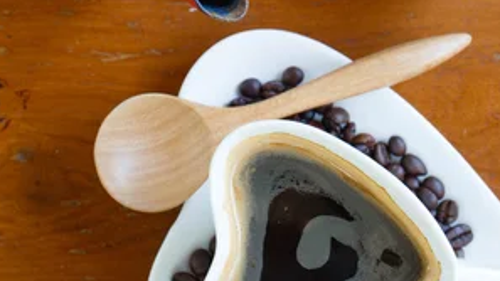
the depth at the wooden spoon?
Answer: Roughly 21.8 inches.
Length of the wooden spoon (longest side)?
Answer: Roughly 6.0 inches.
